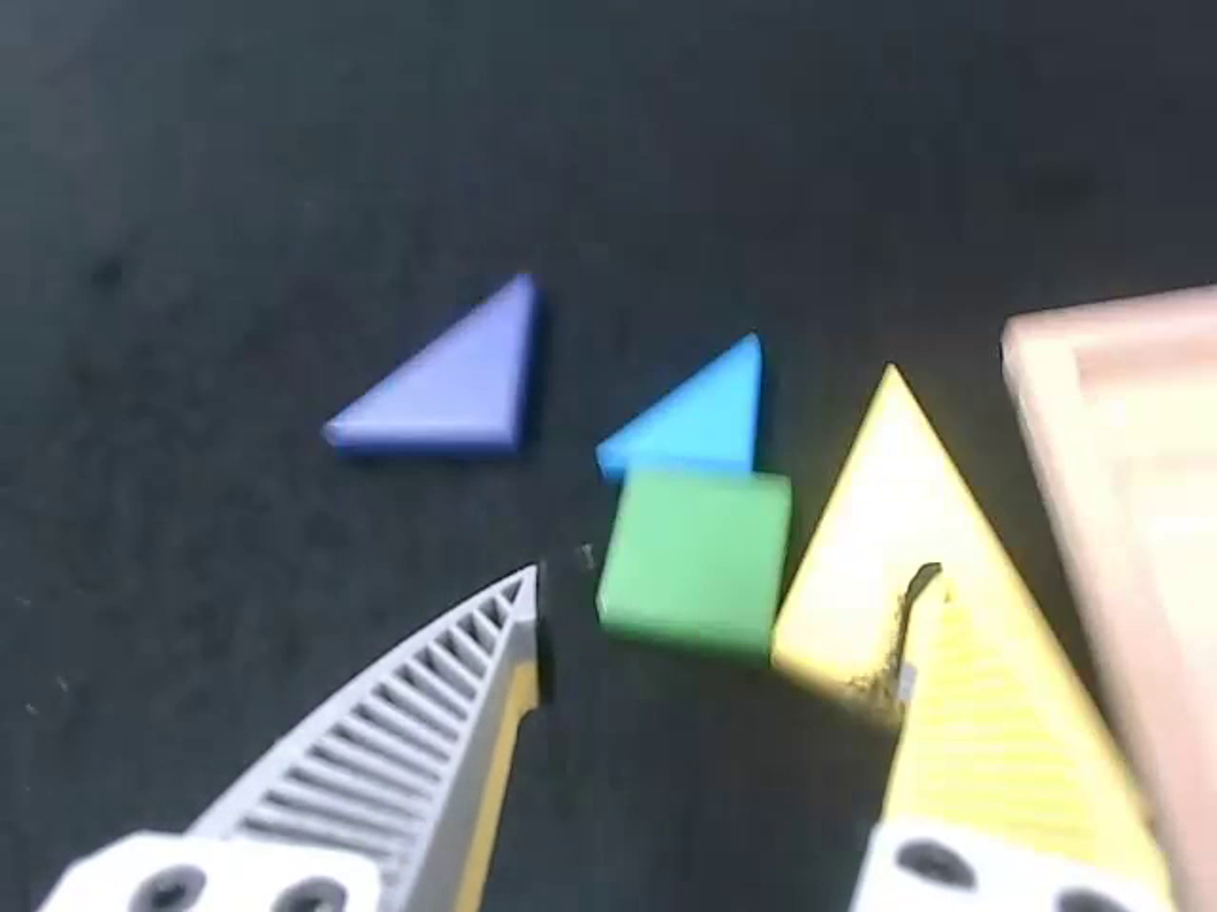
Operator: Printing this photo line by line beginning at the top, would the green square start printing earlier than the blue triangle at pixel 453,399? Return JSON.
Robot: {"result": "no"}
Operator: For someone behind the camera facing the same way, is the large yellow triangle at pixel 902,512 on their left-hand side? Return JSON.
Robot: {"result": "no"}
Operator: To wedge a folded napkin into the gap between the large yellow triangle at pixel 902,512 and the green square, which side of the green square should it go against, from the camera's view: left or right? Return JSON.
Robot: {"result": "right"}
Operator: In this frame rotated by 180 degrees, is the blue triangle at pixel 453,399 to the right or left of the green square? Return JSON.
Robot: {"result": "right"}
